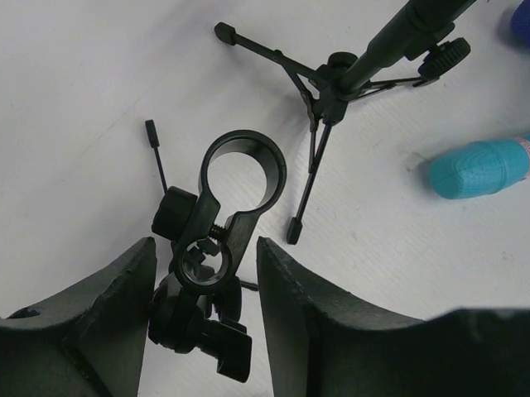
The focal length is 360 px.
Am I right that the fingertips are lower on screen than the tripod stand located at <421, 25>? Yes.
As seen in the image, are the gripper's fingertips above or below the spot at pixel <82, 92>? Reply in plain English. In the image, the gripper's fingertips are below the spot at pixel <82, 92>.
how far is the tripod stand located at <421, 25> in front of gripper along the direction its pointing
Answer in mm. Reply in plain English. 81 millimeters in the pointing direction.
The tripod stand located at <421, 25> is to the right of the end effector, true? yes
